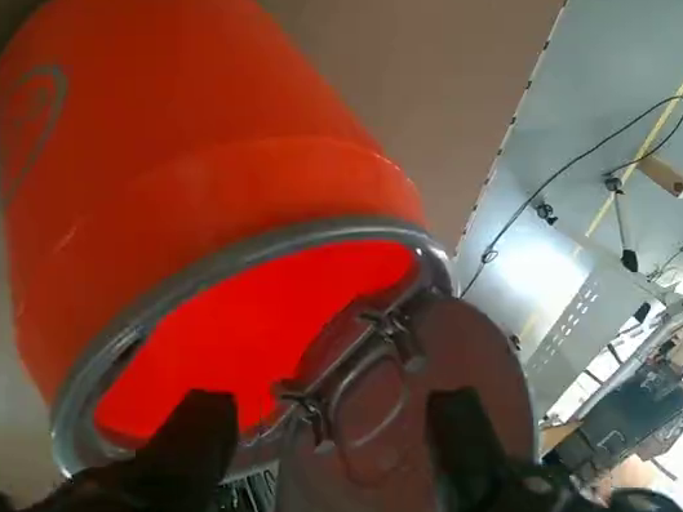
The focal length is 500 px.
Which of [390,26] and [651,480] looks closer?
[390,26]

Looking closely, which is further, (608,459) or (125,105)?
(608,459)

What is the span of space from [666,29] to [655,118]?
0.48 meters

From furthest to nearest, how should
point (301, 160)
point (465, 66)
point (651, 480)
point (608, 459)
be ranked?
point (651, 480) → point (608, 459) → point (465, 66) → point (301, 160)

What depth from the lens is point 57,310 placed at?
156 millimetres

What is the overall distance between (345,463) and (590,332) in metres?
2.38

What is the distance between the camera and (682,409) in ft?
6.87

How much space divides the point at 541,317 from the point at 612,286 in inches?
34.39

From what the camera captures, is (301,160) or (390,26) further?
(390,26)

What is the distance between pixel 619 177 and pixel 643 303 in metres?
0.66

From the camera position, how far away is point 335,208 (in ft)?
0.51

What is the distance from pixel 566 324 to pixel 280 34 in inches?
95.94

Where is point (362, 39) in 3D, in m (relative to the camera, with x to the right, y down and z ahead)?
(0.015, -0.153, 0.346)

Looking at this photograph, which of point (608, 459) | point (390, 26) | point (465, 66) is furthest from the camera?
point (608, 459)

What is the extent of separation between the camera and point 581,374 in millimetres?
2433

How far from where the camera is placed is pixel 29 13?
25.1 cm

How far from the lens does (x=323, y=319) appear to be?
0.813 ft

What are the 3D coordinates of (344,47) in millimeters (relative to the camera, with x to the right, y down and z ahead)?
(2, -146, 344)

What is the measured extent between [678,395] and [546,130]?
1.31 m

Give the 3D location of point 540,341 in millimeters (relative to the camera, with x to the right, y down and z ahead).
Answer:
(1080, 463, 2662)

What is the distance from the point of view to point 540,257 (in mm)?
2541

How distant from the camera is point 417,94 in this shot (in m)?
0.41

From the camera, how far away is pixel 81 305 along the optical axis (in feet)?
0.49
